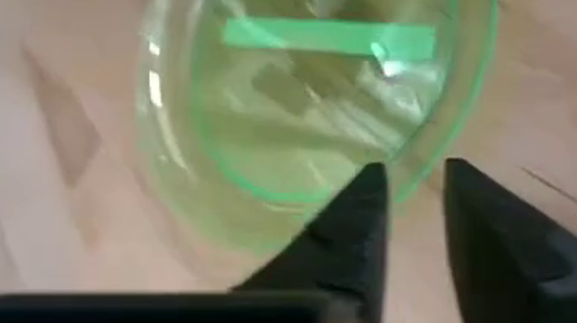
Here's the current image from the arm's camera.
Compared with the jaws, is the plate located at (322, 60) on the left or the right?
left

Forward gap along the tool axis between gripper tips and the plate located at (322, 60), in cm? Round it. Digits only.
9

